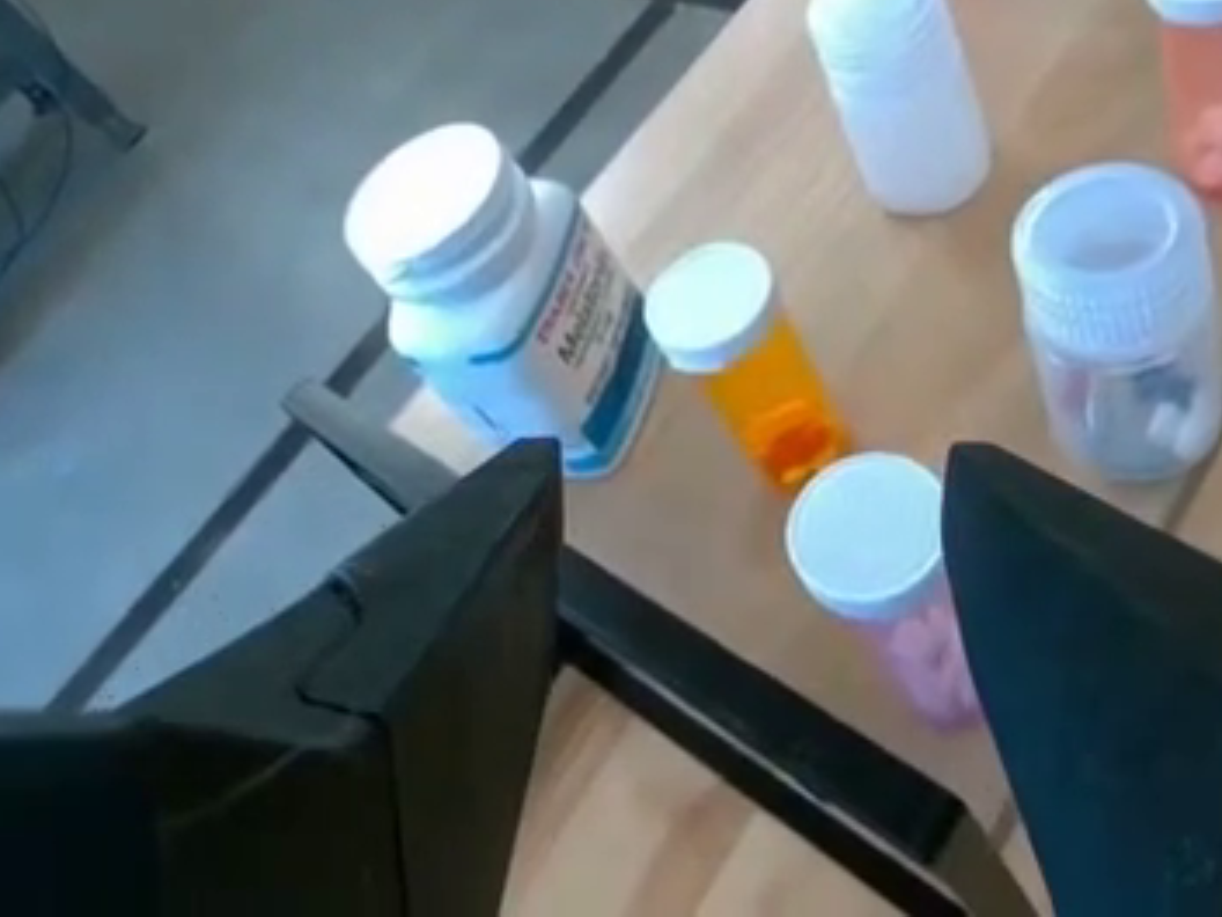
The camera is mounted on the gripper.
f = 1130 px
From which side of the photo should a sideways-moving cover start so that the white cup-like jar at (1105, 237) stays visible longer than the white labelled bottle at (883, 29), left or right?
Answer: left
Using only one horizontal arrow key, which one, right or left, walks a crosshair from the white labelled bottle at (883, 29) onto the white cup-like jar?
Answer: right
